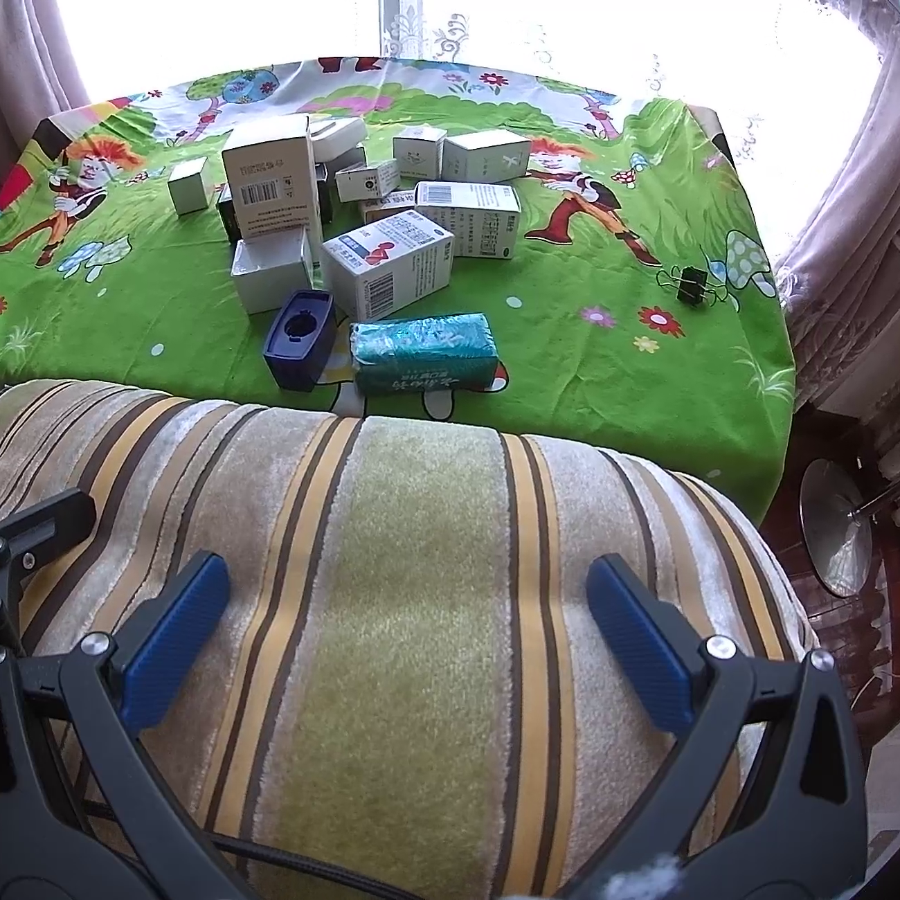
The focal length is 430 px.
1. Is the teal packet near (426,354) too wide to fit in the gripper, which opens to 0.08 meters? (Y/N)
N.
2. Left or right: which way does the teal packet near (426,354) travel to reach the binder clip near (694,284) in this shot?
Right.
